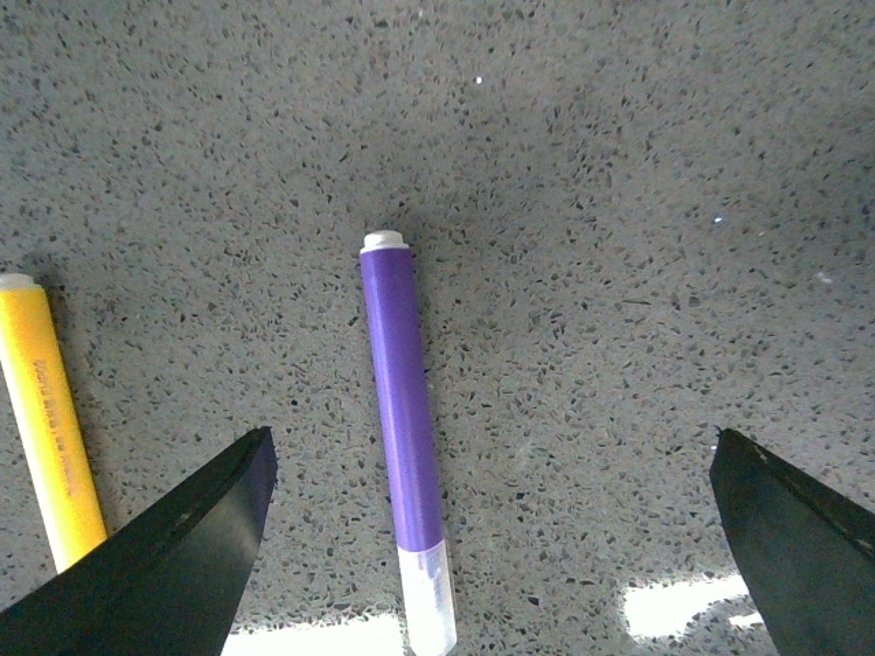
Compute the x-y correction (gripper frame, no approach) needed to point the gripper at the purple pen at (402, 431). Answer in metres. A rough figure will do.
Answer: 0.02 metres to the left / 0.04 metres down
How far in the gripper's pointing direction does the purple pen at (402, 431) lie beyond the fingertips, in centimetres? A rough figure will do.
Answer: 5 centimetres
